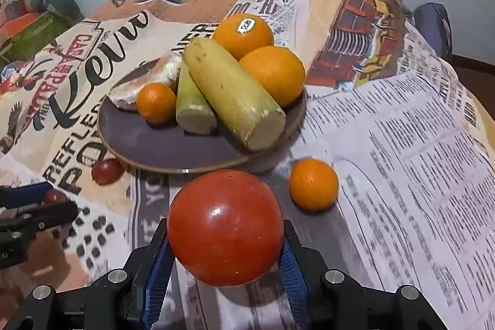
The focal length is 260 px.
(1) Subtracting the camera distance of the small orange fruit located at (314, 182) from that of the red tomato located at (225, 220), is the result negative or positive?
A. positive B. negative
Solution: B
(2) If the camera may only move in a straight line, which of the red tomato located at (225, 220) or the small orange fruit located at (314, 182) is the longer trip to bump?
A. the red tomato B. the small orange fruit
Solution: B
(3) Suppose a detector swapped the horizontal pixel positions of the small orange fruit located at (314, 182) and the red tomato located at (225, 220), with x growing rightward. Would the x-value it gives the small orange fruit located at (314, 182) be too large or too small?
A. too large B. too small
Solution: B
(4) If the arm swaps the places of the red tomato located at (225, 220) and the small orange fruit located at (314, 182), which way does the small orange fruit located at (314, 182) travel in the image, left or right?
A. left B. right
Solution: A
